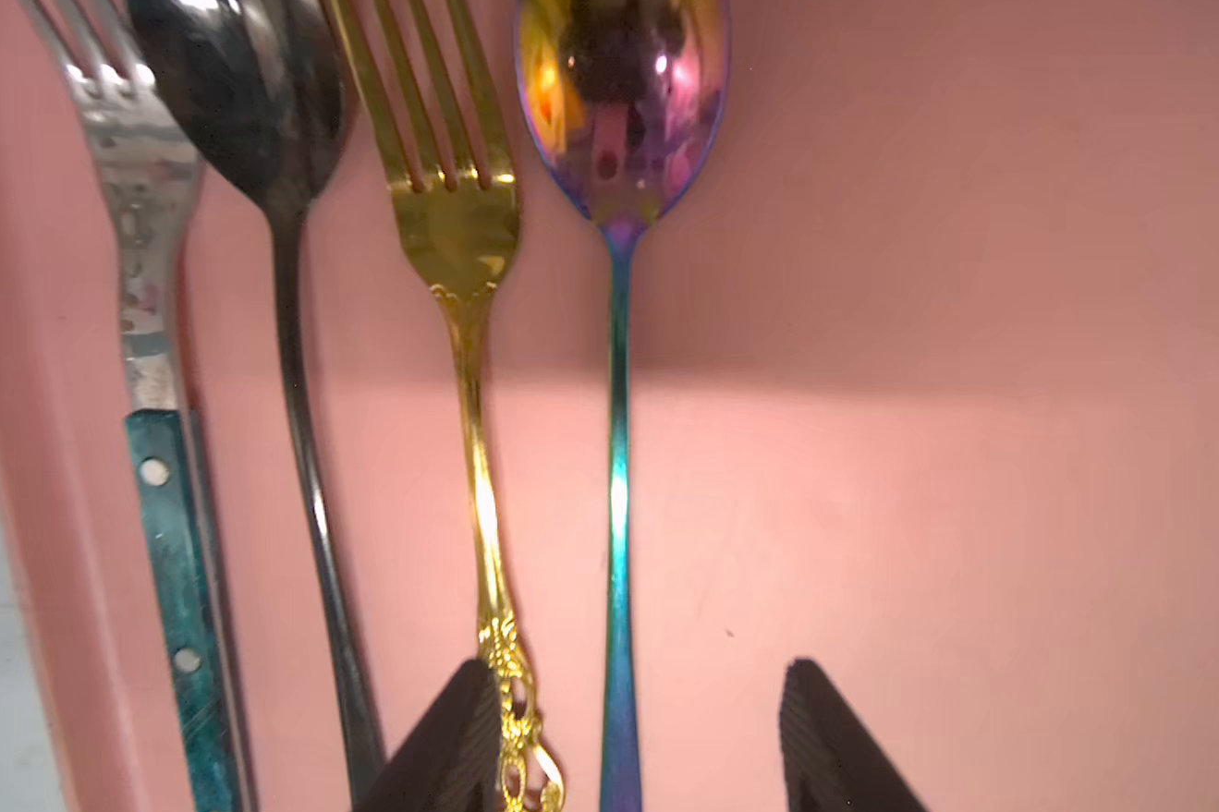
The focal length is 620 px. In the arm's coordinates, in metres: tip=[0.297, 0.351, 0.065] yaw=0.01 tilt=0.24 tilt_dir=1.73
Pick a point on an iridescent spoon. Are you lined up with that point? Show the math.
Iridescent spoon: at (618, 464)
Where the gripper would land: (649, 517)
Gap right in the picture ≈ -0.007 m
Gap up in the picture ≈ 0.013 m
Picture right, in the arm's axes = (cos(yaw), sin(yaw)) = (cos(0.01), sin(0.01)) = (1.000, 0.010)
Picture up, in the arm's axes = (-sin(yaw), cos(yaw)) = (-0.010, 1.000)
Move = gap right × picture right + gap up × picture up = -0.007 × (1.000, 0.010) + 0.013 × (-0.010, 1.000) = (-0.007, 0.013) m
Target = tip + move = (0.297, 0.351) + (-0.007, 0.013) = (0.290, 0.364) m
Distance to move = √((-0.007)² + 0.013²) = 0.015 m
Lined up (within 0.02 m)? 0.015 < 0.02, so yes
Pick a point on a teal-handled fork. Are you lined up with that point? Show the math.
Teal-handled fork: at (150, 269)
Where the gripper would land: (649, 517)
Gap right in the picture ≈ -0.108 m
Gap up in the picture ≈ 0.054 m
Picture right, in the arm's axes = (cos(yaw), sin(yaw)) = (cos(0.01), sin(0.01)) = (1.000, 0.010)
Picture up, in the arm's axes = (-sin(yaw), cos(yaw)) = (-0.010, 1.000)
Move = gap right × picture right + gap up × picture up = -0.108 × (1.000, 0.010) + 0.054 × (-0.010, 1.000) = (-0.109, 0.053) m
Target = tip + move = (0.297, 0.351) + (-0.109, 0.053) = (0.188, 0.404) m
Distance to move = √((-0.109)² + 0.053²) = 0.121 m
Lined up (within 0.02 m)? 0.121 ≥ 0.02, so no
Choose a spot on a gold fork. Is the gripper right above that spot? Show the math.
Gold fork: at (462, 251)
Where the gripper would land: (649, 517)
Gap right in the picture ≈ -0.039 m
Gap up in the picture ≈ 0.058 m
Picture right, in the arm's axes = (cos(yaw), sin(yaw)) = (cos(0.01), sin(0.01)) = (1.000, 0.010)
Picture up, in the arm's axes = (-sin(yaw), cos(yaw)) = (-0.010, 1.000)
Move = gap right × picture right + gap up × picture up = -0.039 × (1.000, 0.010) + 0.058 × (-0.010, 1.000) = (-0.040, 0.058) m
Target = tip + move = (0.297, 0.351) + (-0.040, 0.058) = (0.257, 0.409) m
Distance to move = √((-0.040)² + 0.058²) = 0.070 m
Lined up (within 0.02 m)? 0.070 ≥ 0.02, so no
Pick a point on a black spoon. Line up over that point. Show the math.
Black spoon: at (238, 39)
Where the gripper would land: (649, 517)
Gap right in the picture ≈ -0.075 m
Gap up in the picture ≈ 0.095 m
Picture right, in the arm's axes = (cos(yaw), sin(yaw)) = (cos(0.01), sin(0.01)) = (1.000, 0.010)
Picture up, in the arm's axes = (-sin(yaw), cos(yaw)) = (-0.010, 1.000)
Move = gap right × picture right + gap up × picture up = -0.075 × (1.000, 0.010) + 0.095 × (-0.010, 1.000) = (-0.076, 0.094) m
Target = tip + move = (0.297, 0.351) + (-0.076, 0.094) = (0.221, 0.445) m
Distance to move = √((-0.076)² + 0.094²) = 0.121 m
Lined up before moving (within 0.02 m)? 0.121 ≥ 0.02, so no
